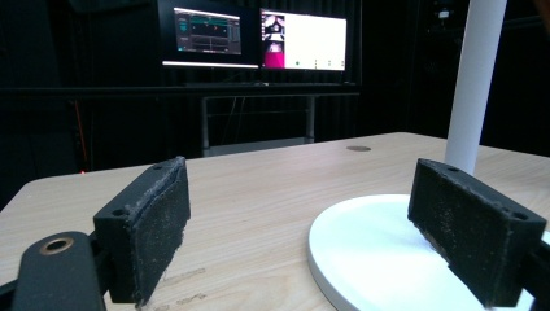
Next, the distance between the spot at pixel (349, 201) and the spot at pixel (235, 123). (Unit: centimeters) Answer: 149.9 cm
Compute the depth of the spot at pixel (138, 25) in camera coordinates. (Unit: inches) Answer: 52.3 in
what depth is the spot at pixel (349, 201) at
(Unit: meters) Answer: 0.303 m
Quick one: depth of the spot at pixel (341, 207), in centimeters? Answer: 29.0 cm
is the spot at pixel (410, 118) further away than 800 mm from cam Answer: yes
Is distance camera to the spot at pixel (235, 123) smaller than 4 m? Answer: yes
